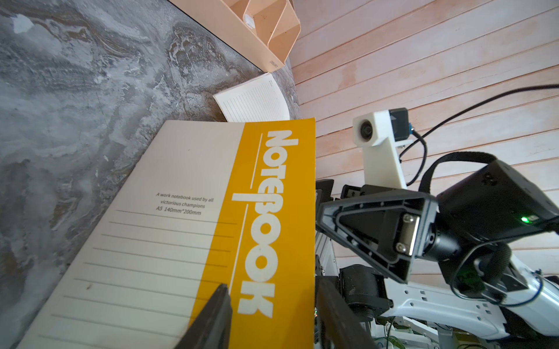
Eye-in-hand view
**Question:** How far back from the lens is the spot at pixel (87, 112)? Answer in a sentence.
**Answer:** In camera coordinates, the spot at pixel (87, 112) has a depth of 133 millimeters.

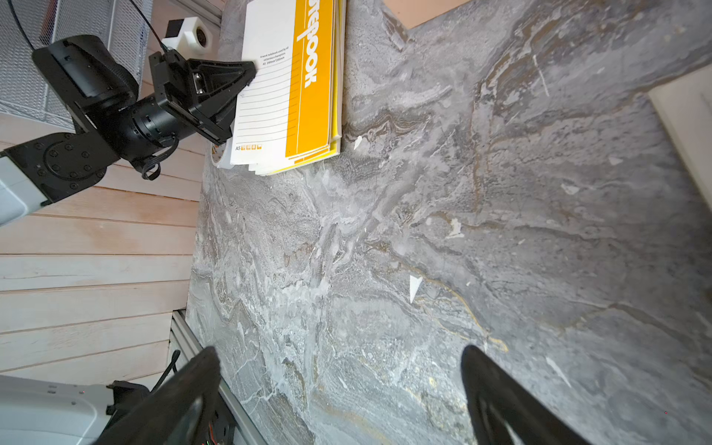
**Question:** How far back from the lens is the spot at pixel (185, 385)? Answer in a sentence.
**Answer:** In camera coordinates, the spot at pixel (185, 385) has a depth of 75 millimeters.

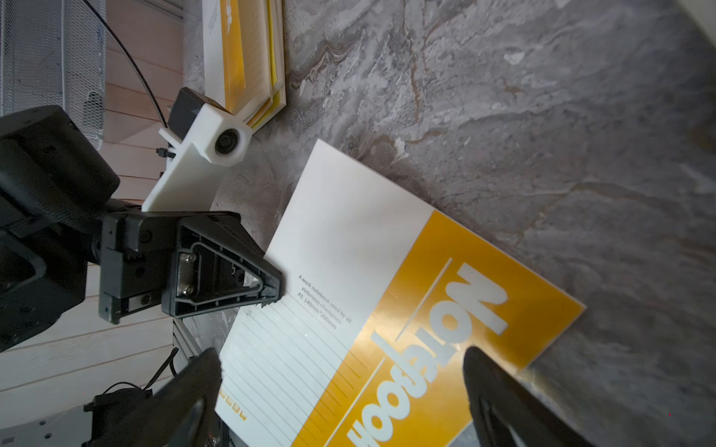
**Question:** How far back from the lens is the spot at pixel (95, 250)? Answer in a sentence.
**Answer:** In camera coordinates, the spot at pixel (95, 250) has a depth of 186 millimeters.

